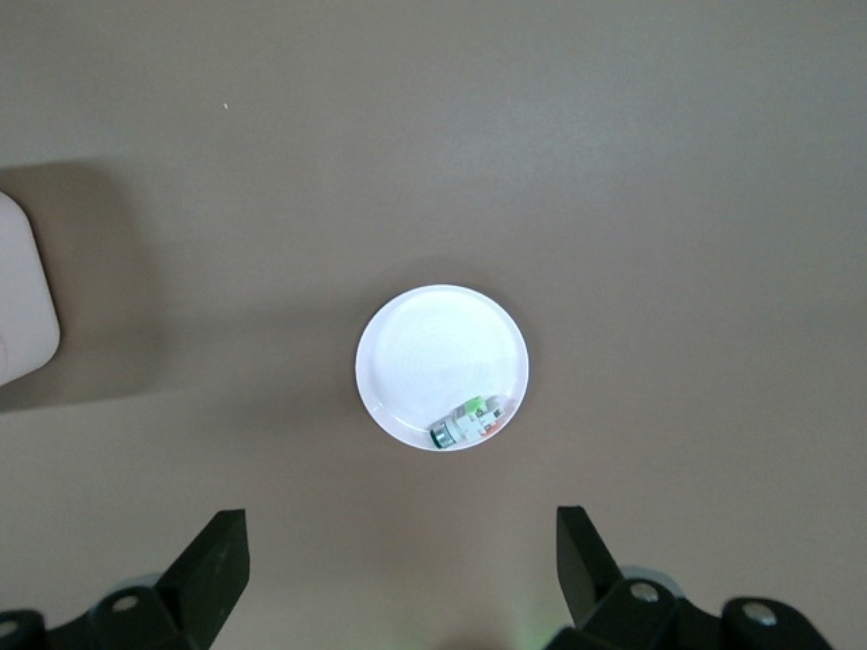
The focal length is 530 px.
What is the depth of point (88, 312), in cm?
57.1
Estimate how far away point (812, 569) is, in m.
0.621
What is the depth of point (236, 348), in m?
0.577
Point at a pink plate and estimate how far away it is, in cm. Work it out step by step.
Pixel: (420, 354)
Opposite edges: (355, 368), (529, 368)
Span in the image = 529 − 355 = 174 px
Physical span ≈ 18.6 cm
Depth = focal length × physical span ÷ span in the image = 530 × 18.6 ÷ 174 = 56.7 cm
